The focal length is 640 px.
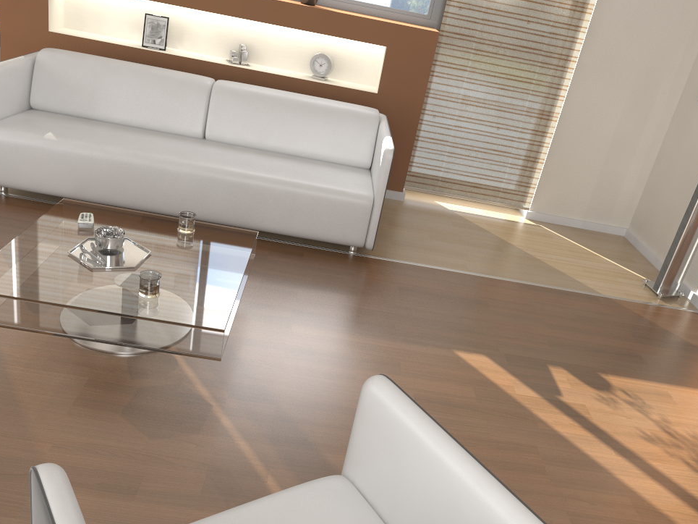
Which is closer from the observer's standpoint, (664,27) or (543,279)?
(543,279)

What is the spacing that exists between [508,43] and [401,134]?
3.10 feet

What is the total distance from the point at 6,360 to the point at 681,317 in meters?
3.50

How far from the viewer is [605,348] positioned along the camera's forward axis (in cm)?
324

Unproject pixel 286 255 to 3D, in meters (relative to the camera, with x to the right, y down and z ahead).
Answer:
(-0.35, -0.03, 3.53)

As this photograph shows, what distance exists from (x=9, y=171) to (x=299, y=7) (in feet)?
6.78

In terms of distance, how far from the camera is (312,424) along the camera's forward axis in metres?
2.30

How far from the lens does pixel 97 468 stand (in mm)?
1933

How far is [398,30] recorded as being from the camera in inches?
169

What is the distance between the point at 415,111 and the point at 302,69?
0.88 m

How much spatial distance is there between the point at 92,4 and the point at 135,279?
2.93 m

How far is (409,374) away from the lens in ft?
8.86

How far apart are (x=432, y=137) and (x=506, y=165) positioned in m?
0.59

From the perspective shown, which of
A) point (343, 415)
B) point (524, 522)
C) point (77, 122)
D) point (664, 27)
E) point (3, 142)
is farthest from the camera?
point (664, 27)

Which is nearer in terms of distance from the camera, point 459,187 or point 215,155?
point 215,155

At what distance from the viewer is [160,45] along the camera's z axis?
4.41 metres

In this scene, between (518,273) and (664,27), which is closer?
(518,273)

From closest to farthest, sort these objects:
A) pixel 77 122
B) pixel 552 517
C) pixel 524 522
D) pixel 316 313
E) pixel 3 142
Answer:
pixel 524 522 → pixel 552 517 → pixel 316 313 → pixel 3 142 → pixel 77 122

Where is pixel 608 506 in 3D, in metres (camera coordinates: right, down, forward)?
(0.89, 0.84, 2.19)

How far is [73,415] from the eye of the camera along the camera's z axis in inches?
83.4

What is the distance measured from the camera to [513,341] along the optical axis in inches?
123

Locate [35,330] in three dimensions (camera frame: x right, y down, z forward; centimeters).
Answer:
(-107, 23, 220)

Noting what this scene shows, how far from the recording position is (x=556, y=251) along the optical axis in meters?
4.40
